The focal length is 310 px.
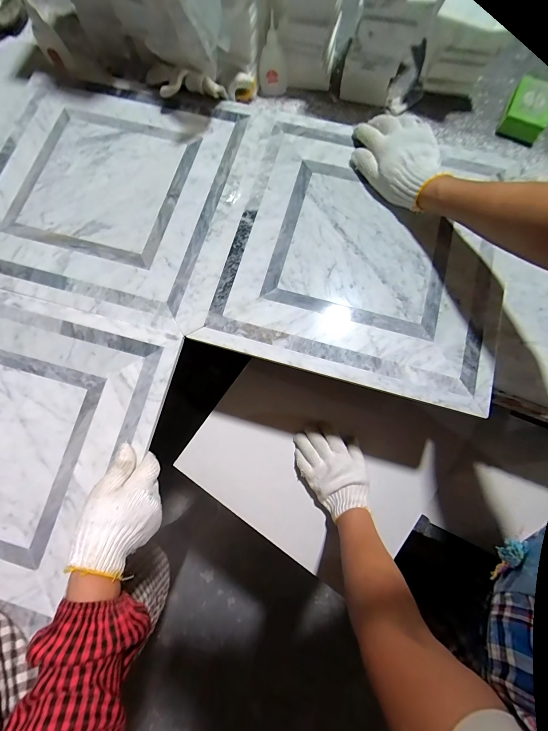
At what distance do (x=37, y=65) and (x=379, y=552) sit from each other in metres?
0.95

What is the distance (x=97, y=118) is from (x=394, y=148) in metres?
0.48

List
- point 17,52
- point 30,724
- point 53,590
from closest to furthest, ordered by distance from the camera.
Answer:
point 30,724 < point 53,590 < point 17,52

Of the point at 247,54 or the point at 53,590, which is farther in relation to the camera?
the point at 247,54

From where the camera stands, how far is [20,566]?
37.1cm

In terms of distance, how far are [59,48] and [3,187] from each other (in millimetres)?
276

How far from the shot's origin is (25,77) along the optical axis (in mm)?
537

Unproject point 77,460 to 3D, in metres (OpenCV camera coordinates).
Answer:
(-0.248, 0.120, 0.388)

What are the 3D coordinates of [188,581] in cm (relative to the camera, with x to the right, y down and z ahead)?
(-31.0, 77.7, 110.7)

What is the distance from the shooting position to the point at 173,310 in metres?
0.42

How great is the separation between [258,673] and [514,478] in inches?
43.93

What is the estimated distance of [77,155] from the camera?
49.2 centimetres

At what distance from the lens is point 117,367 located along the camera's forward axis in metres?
0.41

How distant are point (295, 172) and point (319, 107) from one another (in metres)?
0.20

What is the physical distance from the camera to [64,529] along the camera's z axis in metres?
0.38

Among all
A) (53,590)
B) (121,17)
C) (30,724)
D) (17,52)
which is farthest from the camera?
(17,52)

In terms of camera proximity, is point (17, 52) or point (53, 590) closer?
point (53, 590)

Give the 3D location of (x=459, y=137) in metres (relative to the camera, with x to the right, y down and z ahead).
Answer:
(0.329, -0.405, 0.546)

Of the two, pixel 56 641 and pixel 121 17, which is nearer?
pixel 56 641

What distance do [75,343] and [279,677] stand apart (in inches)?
51.43

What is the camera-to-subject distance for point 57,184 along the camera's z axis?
18.69 inches

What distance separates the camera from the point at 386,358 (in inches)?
15.94

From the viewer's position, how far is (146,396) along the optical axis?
398 mm
